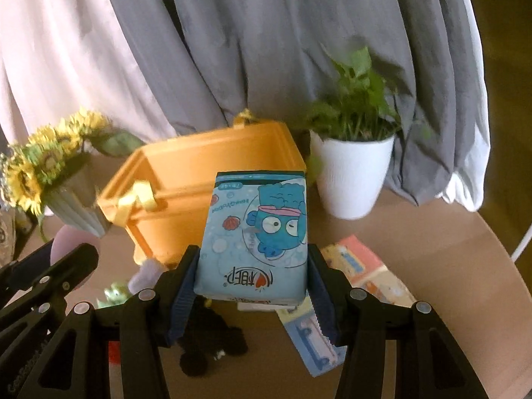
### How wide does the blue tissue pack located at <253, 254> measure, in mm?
~48 millimeters

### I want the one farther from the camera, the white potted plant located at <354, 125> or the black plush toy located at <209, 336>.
the white potted plant

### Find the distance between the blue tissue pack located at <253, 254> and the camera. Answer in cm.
~9.9 centimeters

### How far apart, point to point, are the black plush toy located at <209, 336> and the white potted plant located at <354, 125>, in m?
~0.351 meters

